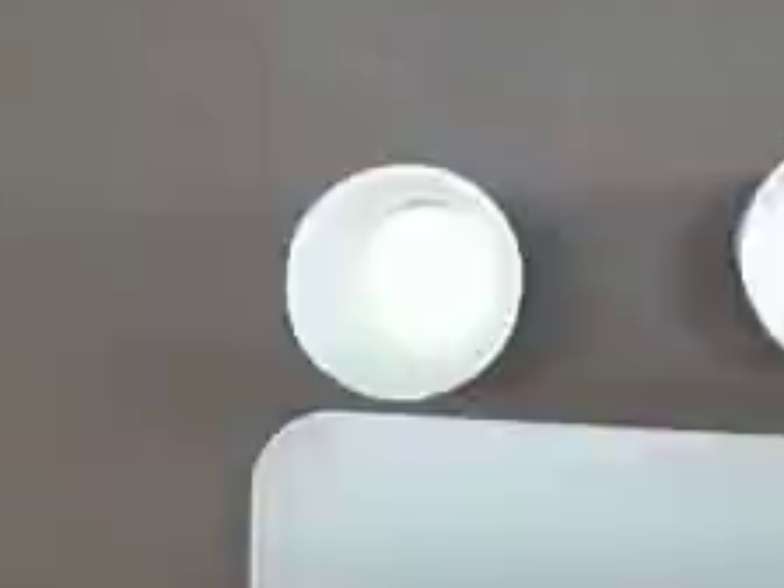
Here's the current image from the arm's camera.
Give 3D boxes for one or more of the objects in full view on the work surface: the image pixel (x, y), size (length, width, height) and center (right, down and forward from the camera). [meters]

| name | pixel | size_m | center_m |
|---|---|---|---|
| white cup | [404, 281] | [0.082, 0.078, 0.075] | [0.008, -0.006, 0.521] |

